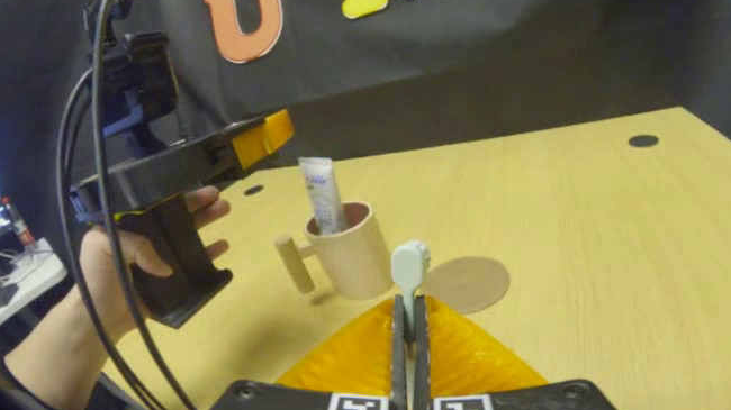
Find the distance between the spot at pixel (585, 297) and the camera. Use millimetres. Number only.
=> 263
How far does the spot at pixel (277, 1) lie from the point of view of this shot (millimetres)? Number only.
=> 722
What distance separates the spot at pixel (631, 294) from the spot at pixel (306, 134) (millimetres)? Number only.
=> 778
